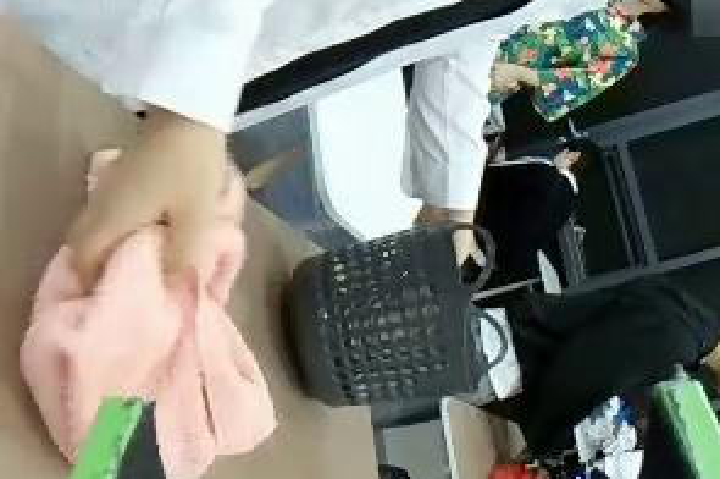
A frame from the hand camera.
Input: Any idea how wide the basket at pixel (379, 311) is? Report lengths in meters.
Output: 0.218 m
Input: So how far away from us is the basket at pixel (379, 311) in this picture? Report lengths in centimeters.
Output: 97.6 cm
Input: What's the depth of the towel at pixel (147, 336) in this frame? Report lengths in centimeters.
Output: 59.7 cm
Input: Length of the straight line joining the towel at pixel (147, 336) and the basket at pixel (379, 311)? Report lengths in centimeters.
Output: 41.0 cm
